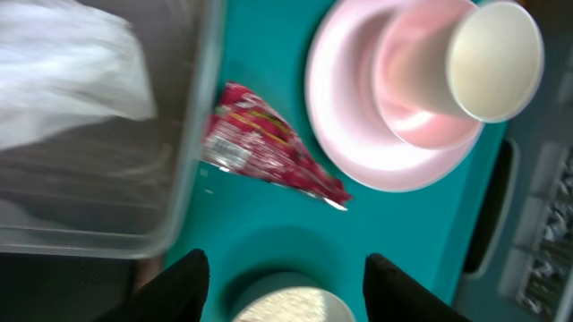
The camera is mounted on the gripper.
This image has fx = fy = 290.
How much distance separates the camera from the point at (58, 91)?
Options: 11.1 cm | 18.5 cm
18.5 cm
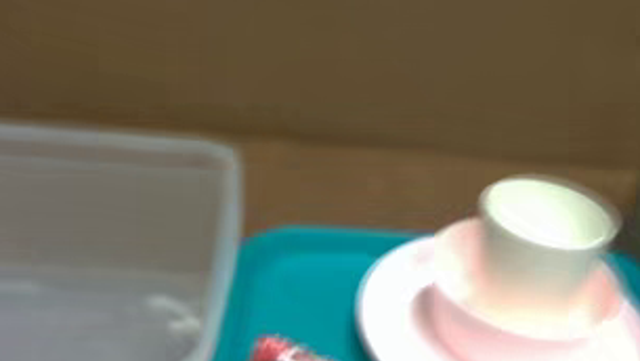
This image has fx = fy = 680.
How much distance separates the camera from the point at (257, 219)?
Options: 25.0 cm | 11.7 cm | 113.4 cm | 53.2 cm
53.2 cm
